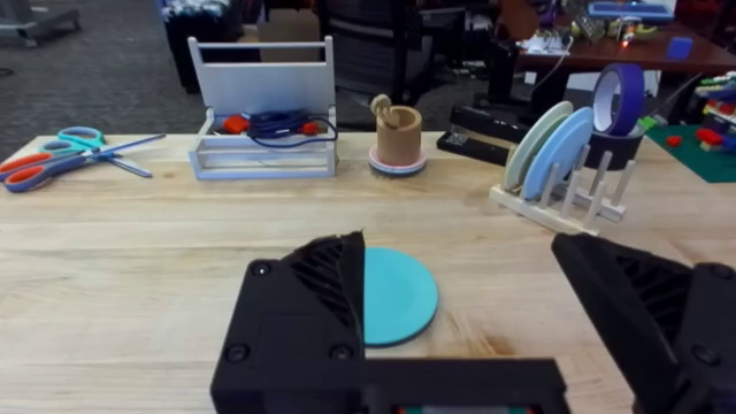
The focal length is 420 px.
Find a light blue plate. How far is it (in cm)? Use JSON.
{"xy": [564, 145], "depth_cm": 42.8}
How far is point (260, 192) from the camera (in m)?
0.53
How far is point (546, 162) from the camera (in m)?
0.43
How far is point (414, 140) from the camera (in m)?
0.54
